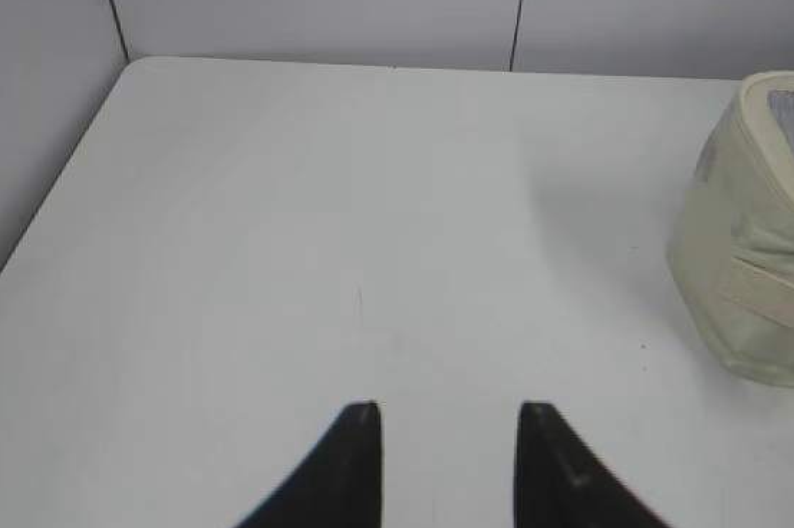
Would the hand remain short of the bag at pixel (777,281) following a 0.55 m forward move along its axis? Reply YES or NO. NO
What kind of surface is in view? A plain white tabletop
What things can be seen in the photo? A beige fabric container at the right edge, a white surface, and two dark gripper fingers at the bottom.
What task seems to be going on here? Unclear; the gripper is over a mostly empty table
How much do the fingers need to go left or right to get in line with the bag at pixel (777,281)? 0.186 m to the right, roughly.
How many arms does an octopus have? An octopus has eight arms.
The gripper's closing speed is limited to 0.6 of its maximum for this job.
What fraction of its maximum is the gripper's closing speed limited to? The closing speed is limited to 0.6 of its maximum.
